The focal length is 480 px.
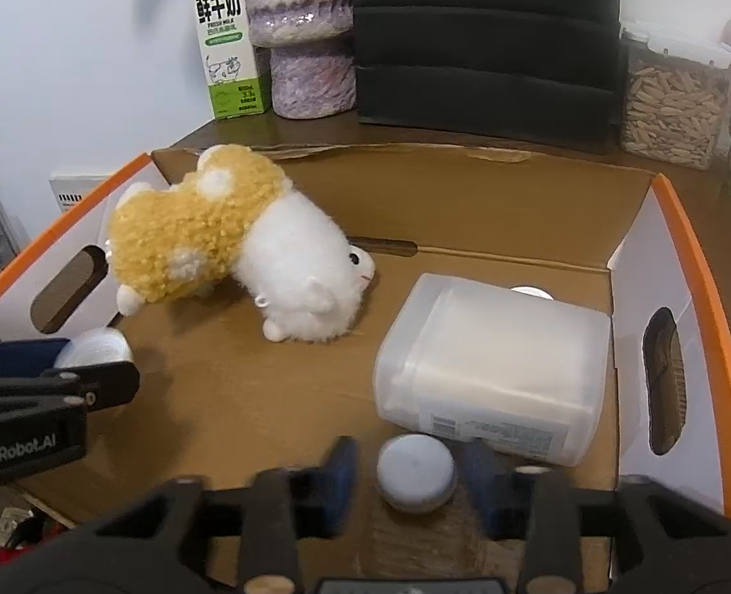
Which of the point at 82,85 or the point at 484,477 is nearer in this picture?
the point at 484,477

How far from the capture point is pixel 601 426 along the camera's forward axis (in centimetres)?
18.5

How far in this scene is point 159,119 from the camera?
2.570 ft

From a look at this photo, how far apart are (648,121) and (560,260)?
229 millimetres

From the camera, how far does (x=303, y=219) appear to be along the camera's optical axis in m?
0.235

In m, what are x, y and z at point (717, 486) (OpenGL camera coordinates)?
(0.095, -0.051, -0.097)

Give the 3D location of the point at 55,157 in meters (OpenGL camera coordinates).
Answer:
(-0.795, 0.366, -1.002)

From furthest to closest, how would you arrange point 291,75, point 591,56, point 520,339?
point 291,75
point 591,56
point 520,339

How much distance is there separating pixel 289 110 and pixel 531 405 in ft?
1.568

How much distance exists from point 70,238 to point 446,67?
1.168 feet

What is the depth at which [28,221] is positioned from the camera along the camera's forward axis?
128.2 centimetres

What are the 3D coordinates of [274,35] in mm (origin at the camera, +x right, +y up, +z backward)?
(-102, 280, -453)

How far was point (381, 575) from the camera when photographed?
15.1 cm

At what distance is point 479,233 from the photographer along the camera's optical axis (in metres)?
0.274

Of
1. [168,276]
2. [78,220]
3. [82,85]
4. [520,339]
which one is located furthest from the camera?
[82,85]

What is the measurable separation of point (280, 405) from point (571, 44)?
1.234 feet

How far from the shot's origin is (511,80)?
40.0 cm

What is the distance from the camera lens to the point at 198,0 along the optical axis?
0.485 meters

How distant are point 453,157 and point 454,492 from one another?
0.170 meters

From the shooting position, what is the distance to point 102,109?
32.62 inches

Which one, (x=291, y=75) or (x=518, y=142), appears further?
(x=291, y=75)

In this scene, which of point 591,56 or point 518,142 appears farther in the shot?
point 518,142

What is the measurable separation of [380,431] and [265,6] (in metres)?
0.452
